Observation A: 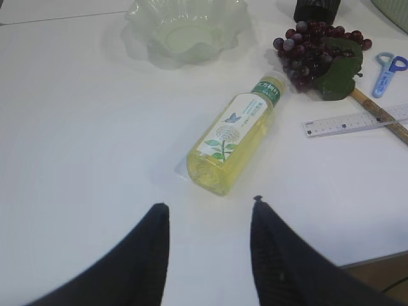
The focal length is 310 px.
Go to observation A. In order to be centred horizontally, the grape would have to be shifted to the left.
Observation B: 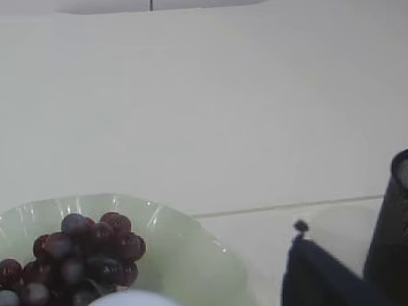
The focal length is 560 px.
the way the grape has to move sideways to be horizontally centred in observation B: right.
